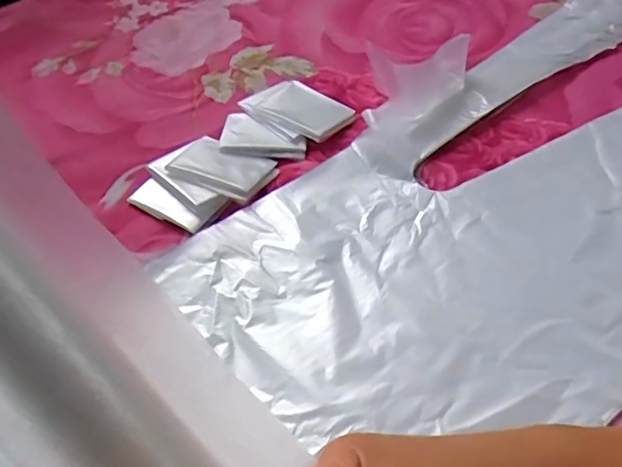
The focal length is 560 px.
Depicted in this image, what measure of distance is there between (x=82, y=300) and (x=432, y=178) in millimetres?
392

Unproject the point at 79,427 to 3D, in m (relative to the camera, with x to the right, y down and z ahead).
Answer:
(-0.063, 0.053, 0.153)

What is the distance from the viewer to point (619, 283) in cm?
42.9

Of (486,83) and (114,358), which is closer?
(114,358)

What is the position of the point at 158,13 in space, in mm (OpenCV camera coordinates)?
(-191, -277, 705)

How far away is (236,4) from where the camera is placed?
70.7cm

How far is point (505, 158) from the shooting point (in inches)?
20.62

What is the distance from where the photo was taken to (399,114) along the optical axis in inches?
21.48

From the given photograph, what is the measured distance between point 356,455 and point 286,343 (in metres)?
0.201

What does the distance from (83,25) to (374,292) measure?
52.5 centimetres

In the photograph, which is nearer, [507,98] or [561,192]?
[561,192]

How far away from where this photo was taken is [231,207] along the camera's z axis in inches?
19.46

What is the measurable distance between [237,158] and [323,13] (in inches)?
10.65

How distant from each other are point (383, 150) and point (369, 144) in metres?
0.017

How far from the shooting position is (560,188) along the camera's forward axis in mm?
484

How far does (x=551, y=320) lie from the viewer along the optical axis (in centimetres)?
41.5

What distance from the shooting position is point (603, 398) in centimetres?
37.7

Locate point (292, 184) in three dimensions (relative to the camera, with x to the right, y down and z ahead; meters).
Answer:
(-0.016, -0.045, 0.506)

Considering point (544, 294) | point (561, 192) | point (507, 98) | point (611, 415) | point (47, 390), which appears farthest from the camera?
point (507, 98)

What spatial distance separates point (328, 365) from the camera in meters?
0.402

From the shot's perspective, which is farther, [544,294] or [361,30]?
[361,30]

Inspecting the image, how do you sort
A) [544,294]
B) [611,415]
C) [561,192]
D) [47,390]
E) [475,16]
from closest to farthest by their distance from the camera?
1. [47,390]
2. [611,415]
3. [544,294]
4. [561,192]
5. [475,16]

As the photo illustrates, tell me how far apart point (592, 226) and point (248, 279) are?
0.935 ft
